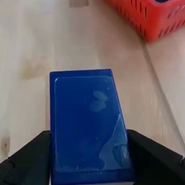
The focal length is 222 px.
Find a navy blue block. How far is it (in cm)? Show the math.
Position in the image: (89, 135)
Edge pixels: (51, 133), (125, 129)
Size in pixels = sqrt((125 - 51)**2 + (133 - 129)**2) = 74 px
Actual size ~ 3.3 cm
Distance = focal length * actual size / size in pixels = 222 * 3.3 / 74 = 9.9 cm
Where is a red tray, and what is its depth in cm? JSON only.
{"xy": [175, 4], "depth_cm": 17.8}
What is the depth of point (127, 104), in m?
0.194
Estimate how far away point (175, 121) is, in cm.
18.1
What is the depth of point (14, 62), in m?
0.237
